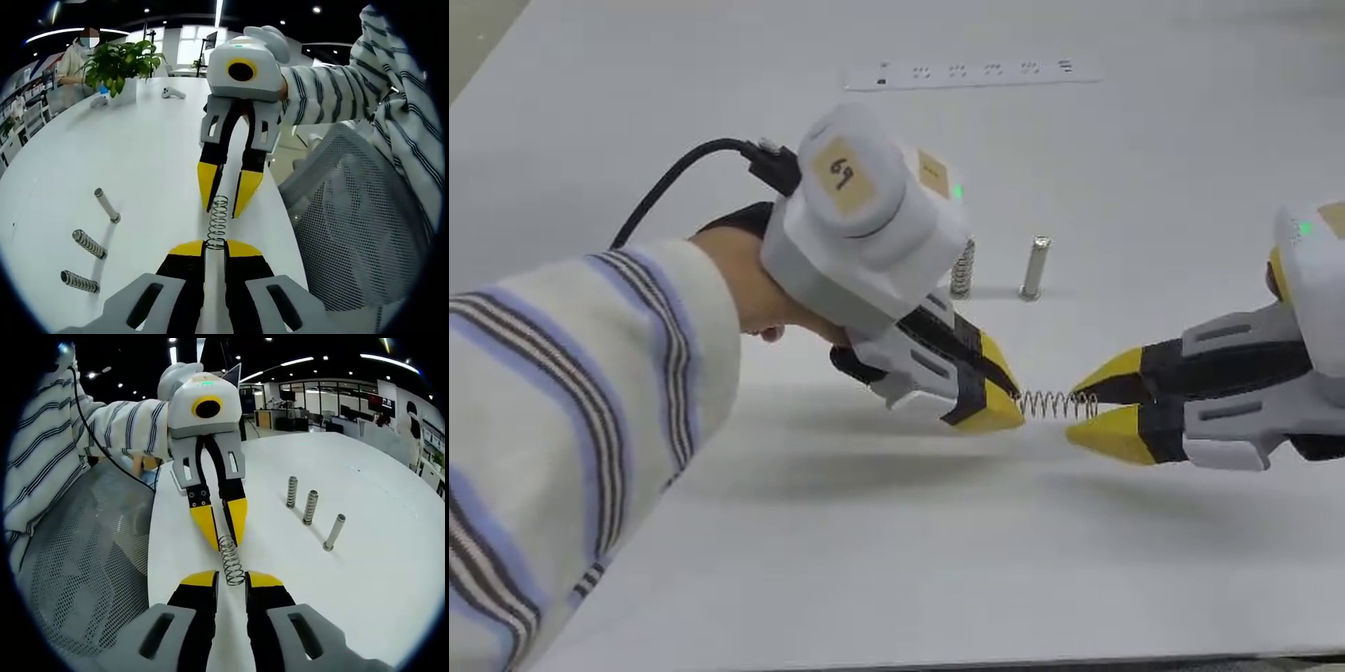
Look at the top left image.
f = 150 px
pixel (166,232) or the potted plant at (123,65) nearer camera: pixel (166,232)
camera proximity pixel (277,153) vs pixel (131,107): pixel (131,107)
camera range to pixel (154,186) (millimetres): 217
depth reading for pixel (180,60) (millimetres): 3719
straight-line distance pixel (166,232) to the potted plant at (123,65) (millimetres): 619
farther from camera (pixel (229,72) vs pixel (324,269)): pixel (324,269)
